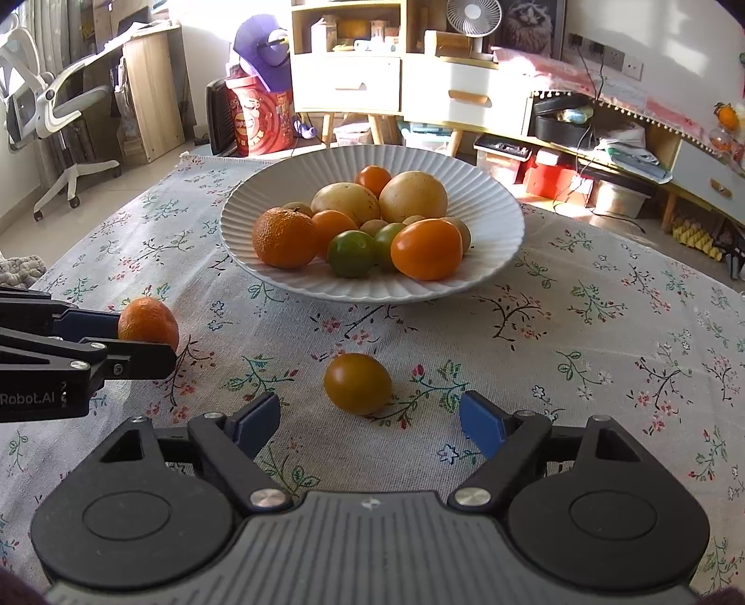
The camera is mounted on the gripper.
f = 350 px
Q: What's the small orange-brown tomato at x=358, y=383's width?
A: Roughly 1.2 inches.
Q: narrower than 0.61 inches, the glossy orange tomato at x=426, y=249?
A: No.
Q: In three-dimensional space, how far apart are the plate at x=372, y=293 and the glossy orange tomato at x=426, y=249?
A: Roughly 1.4 inches.
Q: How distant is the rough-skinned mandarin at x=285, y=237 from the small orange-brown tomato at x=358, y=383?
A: Roughly 3.2 inches.
